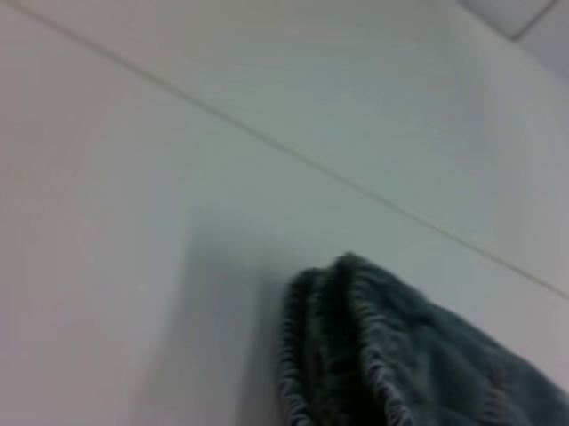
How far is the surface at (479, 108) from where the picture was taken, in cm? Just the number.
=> 57.6
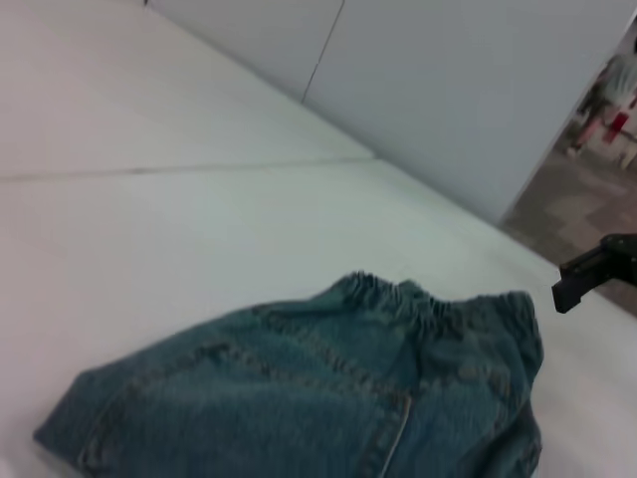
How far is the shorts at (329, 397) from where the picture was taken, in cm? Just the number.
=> 31.4
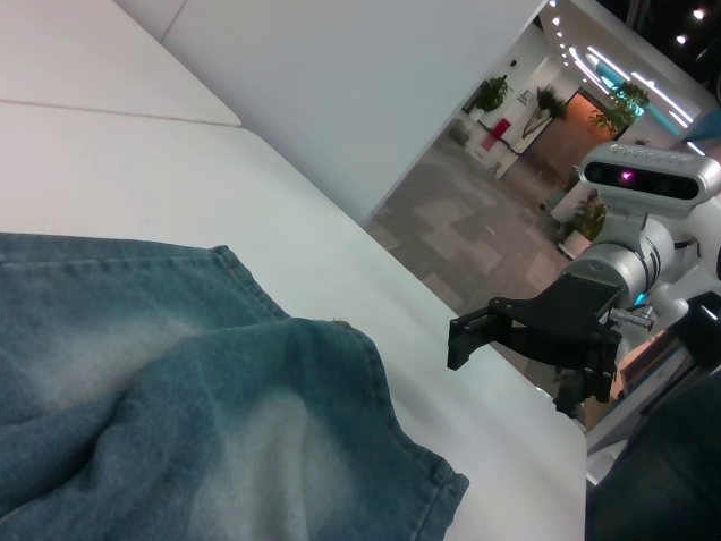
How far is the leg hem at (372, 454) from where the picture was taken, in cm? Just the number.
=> 46.4
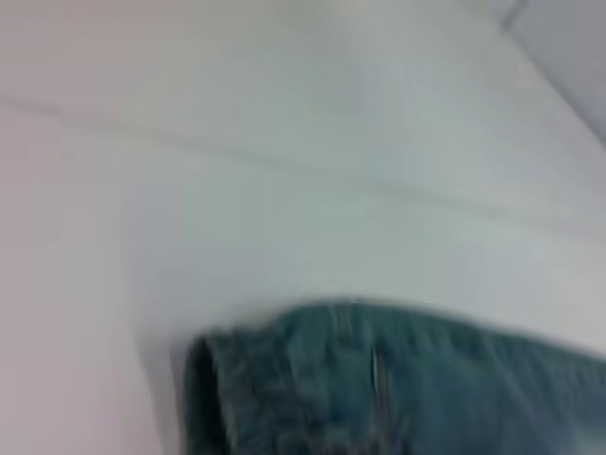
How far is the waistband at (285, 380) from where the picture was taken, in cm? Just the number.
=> 27.2
